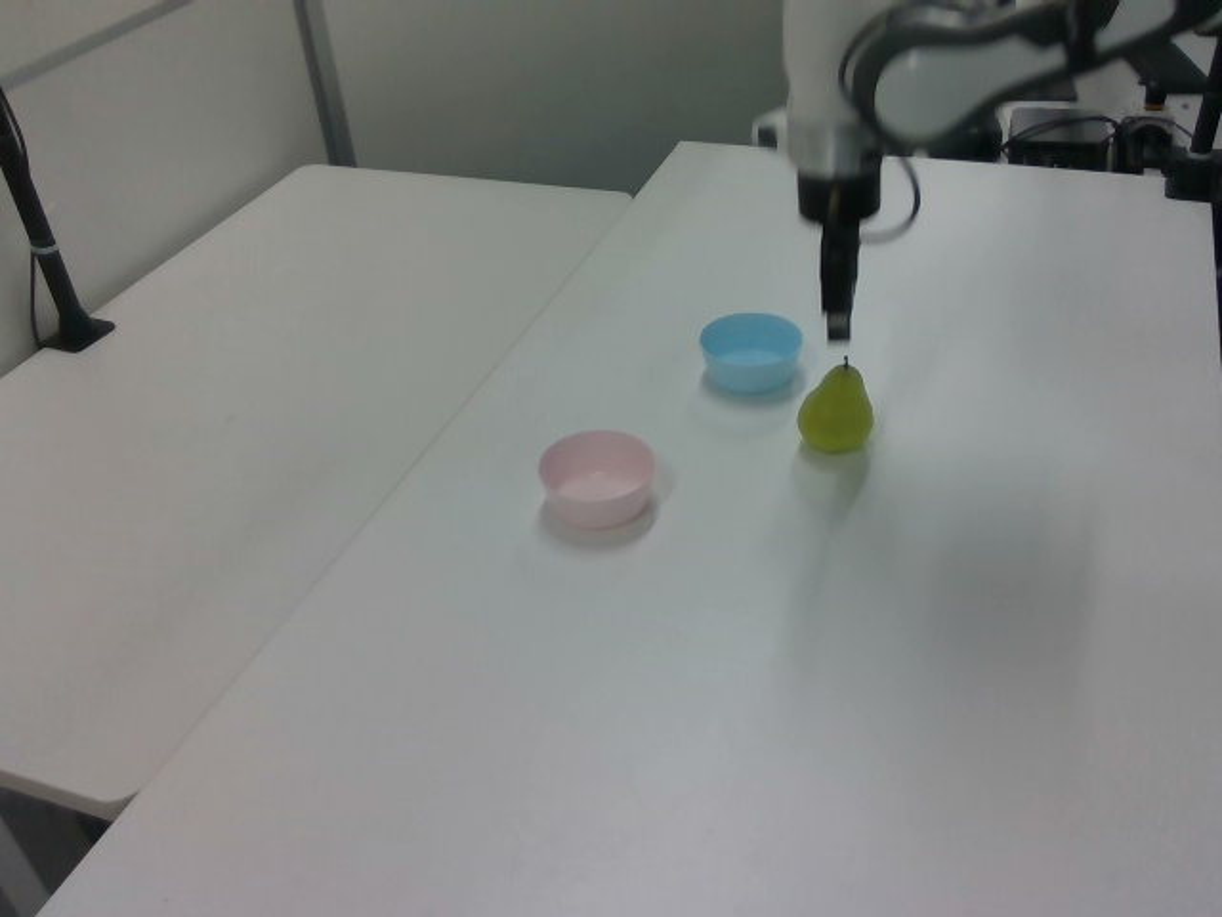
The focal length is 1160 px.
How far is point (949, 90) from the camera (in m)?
0.856
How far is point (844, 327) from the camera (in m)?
1.088
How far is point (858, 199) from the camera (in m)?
1.035
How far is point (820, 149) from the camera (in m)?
1.006
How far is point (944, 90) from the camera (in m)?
0.856
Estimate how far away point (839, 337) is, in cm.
109.5
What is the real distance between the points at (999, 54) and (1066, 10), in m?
0.051
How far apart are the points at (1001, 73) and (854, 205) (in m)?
0.210
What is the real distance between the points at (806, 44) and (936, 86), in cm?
14.6
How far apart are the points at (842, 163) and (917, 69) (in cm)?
16.0
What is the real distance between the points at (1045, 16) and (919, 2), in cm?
9.9
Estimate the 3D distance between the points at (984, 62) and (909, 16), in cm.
6.6
